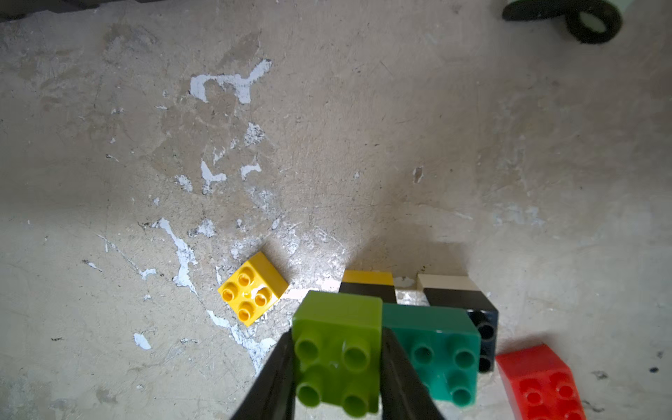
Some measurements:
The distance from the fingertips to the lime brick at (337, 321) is 2.0 cm.
